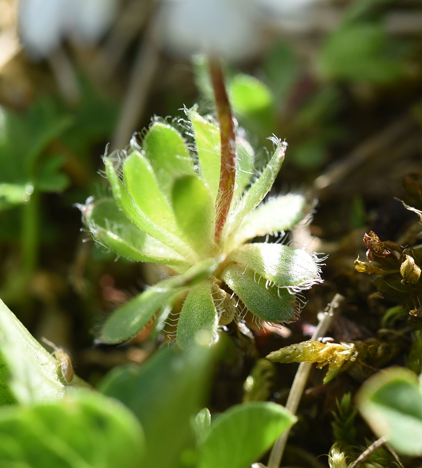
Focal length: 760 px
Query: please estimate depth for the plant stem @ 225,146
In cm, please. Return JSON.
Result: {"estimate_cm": 4.3}
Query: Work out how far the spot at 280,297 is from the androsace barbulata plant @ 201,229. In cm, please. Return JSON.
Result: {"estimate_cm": 0.6}
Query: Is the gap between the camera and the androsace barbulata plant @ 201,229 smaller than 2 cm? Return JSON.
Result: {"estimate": false}
